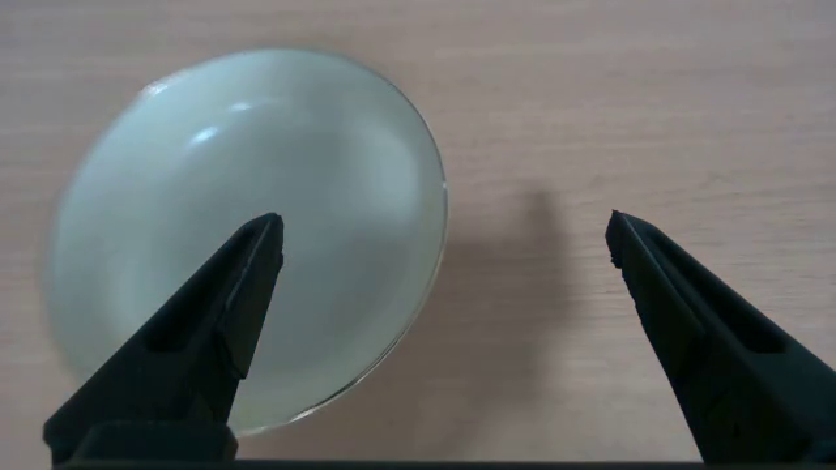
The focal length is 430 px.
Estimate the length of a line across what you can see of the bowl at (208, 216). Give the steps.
Physical size ≈ 15.2 cm
Endpoints: (77, 171), (427, 293)
Apparent size = √((427 − 77)² + (293 − 171)²) = 371 px
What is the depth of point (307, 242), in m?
0.175
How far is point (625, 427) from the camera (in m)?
0.138
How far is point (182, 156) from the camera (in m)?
0.185
